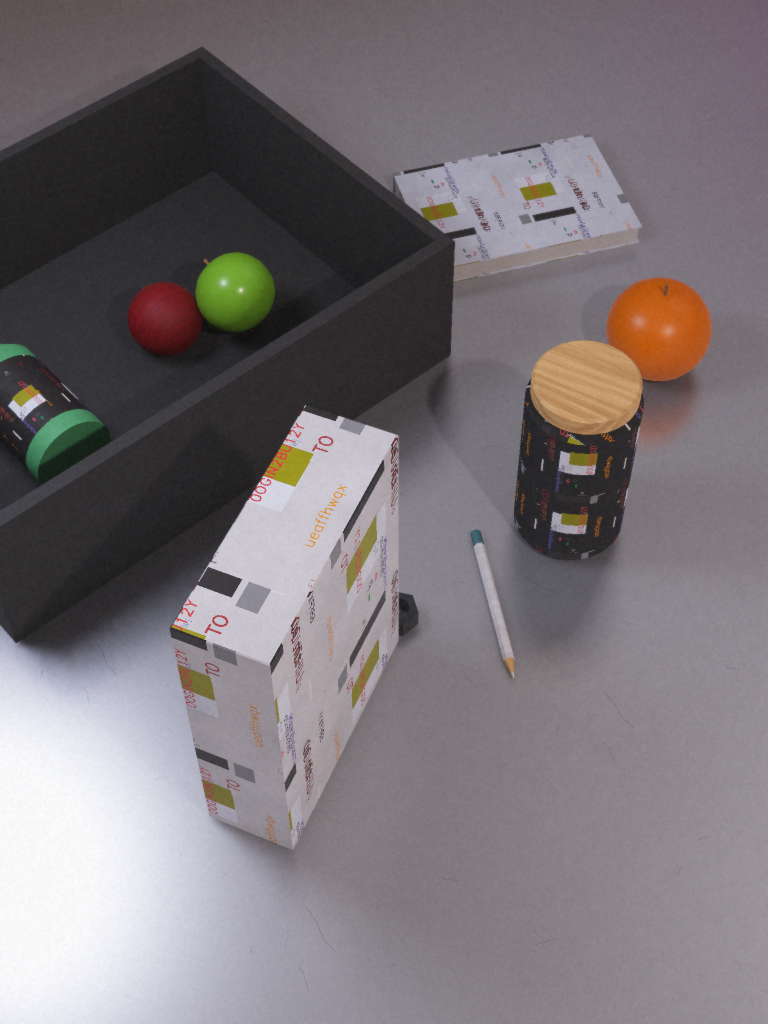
Find the depth of the box at column 293, row 624. (Unit: centimeters) 82.8 cm
Which object has the greater depth, the pencil at column 493, row 600 or the surface at column 218, row 726? the pencil at column 493, row 600
I want to know how far the ball at column 164, row 319 is from the camera. (Unit: centimeters) 119.1 cm
